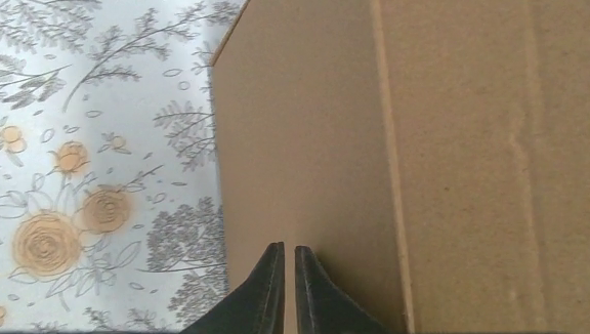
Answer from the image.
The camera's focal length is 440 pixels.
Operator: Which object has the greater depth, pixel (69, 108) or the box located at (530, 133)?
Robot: Pixel (69, 108).
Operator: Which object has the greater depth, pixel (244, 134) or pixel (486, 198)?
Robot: Pixel (244, 134).
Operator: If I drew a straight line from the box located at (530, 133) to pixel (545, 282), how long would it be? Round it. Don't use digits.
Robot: Four centimetres.
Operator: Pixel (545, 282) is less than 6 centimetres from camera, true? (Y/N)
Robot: N.
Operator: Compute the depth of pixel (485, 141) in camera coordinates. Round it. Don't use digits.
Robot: Twelve centimetres.
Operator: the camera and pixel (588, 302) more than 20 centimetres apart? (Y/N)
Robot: N.
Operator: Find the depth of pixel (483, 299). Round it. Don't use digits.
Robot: Twelve centimetres.
